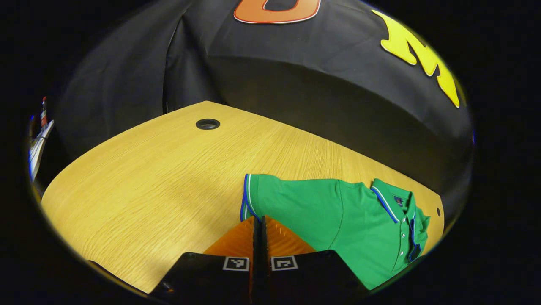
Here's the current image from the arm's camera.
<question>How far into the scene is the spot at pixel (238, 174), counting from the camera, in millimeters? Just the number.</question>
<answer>171</answer>
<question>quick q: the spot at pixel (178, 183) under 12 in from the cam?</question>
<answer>Yes.</answer>
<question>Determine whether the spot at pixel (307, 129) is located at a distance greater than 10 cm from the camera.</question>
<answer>Yes.</answer>
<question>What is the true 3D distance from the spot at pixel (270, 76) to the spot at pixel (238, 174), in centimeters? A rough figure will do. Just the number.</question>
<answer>25</answer>
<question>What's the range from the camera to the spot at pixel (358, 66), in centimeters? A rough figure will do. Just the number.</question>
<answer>17</answer>
